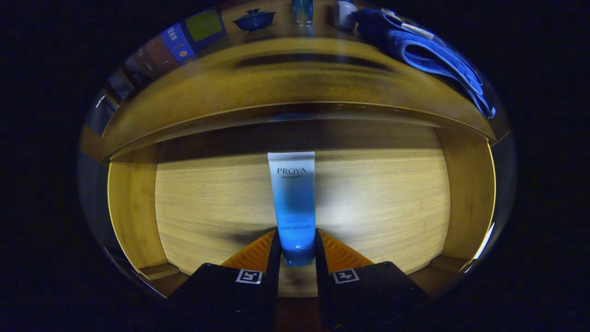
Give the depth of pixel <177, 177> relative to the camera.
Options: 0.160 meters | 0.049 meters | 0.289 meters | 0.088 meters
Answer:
0.160 meters
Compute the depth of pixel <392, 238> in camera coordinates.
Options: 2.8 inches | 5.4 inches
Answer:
5.4 inches
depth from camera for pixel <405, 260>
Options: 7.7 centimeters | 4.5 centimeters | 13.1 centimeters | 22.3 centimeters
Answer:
13.1 centimeters
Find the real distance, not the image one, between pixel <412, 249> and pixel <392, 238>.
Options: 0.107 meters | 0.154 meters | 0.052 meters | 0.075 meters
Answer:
0.052 meters
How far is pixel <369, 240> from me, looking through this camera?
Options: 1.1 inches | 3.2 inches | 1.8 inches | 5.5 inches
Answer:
5.5 inches
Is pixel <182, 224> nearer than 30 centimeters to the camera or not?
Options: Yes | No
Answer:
Yes
